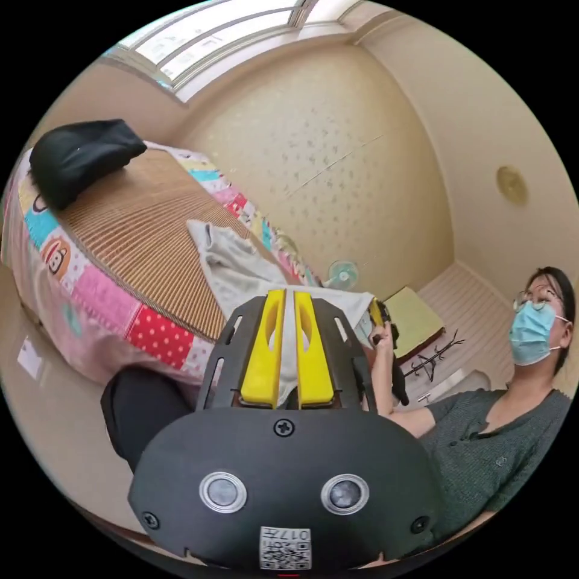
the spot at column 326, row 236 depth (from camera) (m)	2.04
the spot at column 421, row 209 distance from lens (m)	1.87
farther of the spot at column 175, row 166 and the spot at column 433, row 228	spot at column 433, row 228
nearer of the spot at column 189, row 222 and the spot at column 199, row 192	spot at column 189, row 222
